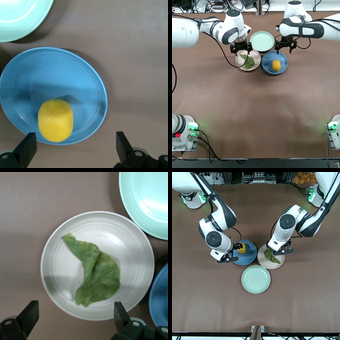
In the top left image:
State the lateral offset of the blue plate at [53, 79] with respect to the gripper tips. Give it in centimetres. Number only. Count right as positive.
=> -4.7
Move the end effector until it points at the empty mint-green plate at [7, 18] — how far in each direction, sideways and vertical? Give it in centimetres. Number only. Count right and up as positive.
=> (-10.6, 15.5)
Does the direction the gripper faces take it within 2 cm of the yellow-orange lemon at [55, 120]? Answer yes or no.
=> no
